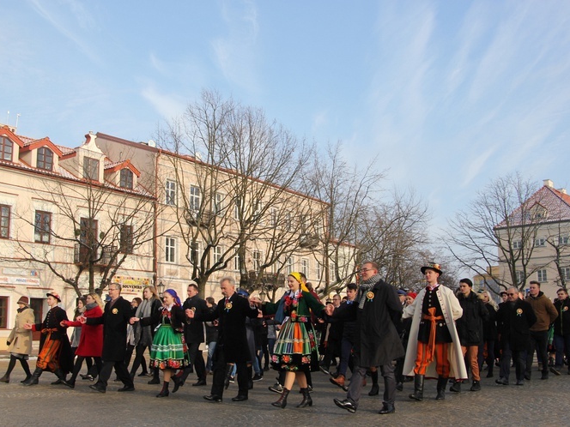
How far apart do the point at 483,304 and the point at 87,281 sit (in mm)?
25475

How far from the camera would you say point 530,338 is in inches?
503

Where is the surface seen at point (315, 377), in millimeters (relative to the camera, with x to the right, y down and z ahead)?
(702, 3784, 15075)

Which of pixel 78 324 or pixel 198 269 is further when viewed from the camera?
pixel 198 269

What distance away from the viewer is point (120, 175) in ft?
124

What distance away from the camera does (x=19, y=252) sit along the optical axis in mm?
31536

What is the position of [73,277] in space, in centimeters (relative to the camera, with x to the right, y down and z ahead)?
(-1085, 328, 3365)

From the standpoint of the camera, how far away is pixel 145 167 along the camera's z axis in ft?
130

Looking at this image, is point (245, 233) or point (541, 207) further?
point (541, 207)

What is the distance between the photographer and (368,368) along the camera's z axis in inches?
359

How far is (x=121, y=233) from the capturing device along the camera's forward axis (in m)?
32.8

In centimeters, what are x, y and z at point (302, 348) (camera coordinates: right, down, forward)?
(26, 198, 961)

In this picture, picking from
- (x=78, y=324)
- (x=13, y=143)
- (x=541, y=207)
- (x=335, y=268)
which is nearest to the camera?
(x=78, y=324)

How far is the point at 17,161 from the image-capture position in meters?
32.7

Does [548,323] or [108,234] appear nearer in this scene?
[548,323]

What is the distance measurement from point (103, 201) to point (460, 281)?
85.0ft

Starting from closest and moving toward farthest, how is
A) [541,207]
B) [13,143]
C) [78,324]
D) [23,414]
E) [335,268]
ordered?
[23,414]
[78,324]
[13,143]
[335,268]
[541,207]

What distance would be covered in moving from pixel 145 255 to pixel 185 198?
5.62m

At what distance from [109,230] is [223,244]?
39.0 ft

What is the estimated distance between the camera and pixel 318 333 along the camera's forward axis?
15.1 meters

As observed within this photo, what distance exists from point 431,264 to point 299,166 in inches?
978

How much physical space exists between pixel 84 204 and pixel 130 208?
2.61m

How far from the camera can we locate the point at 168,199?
38.8 meters
